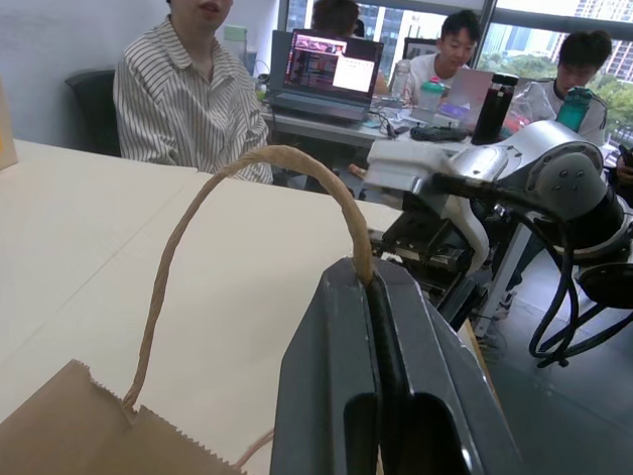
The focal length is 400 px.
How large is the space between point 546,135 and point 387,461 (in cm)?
29.4

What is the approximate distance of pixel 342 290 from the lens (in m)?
0.08

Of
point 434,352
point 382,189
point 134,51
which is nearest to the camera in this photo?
point 434,352

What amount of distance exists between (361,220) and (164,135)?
100.0 centimetres

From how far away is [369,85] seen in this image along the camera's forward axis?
1.21 meters

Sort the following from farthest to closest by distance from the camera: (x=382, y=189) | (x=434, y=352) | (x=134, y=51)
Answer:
(x=134, y=51), (x=382, y=189), (x=434, y=352)

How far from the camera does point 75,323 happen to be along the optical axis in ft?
1.33

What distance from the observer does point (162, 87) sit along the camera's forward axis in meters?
0.96

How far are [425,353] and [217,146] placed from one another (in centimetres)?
107.4

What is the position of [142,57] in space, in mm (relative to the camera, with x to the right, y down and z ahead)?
(-413, -427, 937)

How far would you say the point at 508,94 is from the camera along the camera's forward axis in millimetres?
1057

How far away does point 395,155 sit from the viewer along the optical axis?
234 millimetres

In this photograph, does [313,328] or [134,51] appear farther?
[134,51]

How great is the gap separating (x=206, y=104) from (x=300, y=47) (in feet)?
1.29

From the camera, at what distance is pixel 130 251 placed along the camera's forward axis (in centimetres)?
52.6

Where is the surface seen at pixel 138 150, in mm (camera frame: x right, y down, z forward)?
(-441, -215, 980)

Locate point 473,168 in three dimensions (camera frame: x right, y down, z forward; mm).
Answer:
(102, -45, 258)

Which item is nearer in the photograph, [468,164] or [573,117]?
[468,164]

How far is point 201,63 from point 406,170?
0.91 m

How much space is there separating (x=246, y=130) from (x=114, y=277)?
2.273 feet

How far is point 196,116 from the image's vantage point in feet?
3.33

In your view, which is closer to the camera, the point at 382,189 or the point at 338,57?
the point at 382,189

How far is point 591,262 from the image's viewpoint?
1.093ft
